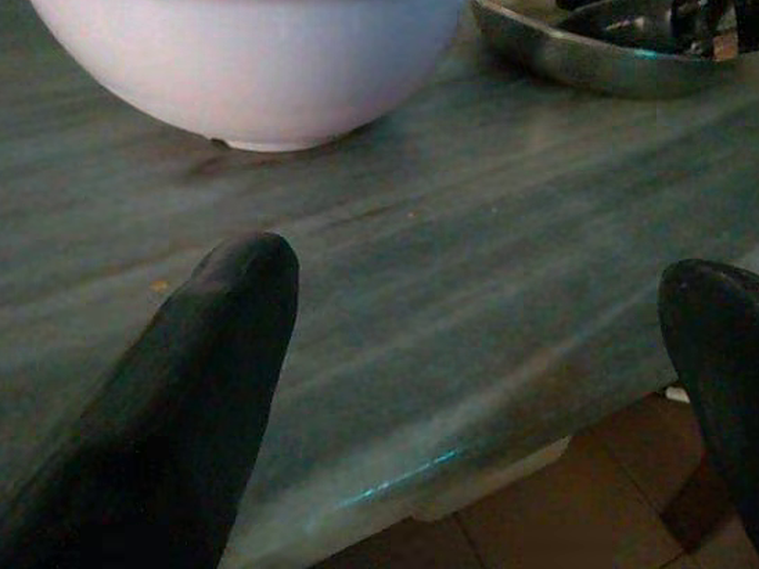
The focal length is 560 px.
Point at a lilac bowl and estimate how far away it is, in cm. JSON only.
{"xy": [241, 28], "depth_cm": 14.6}
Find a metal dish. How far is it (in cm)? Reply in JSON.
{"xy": [601, 49], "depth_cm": 25.4}
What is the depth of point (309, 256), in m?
0.17
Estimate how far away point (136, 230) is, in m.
0.17
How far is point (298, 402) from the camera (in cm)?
13.3
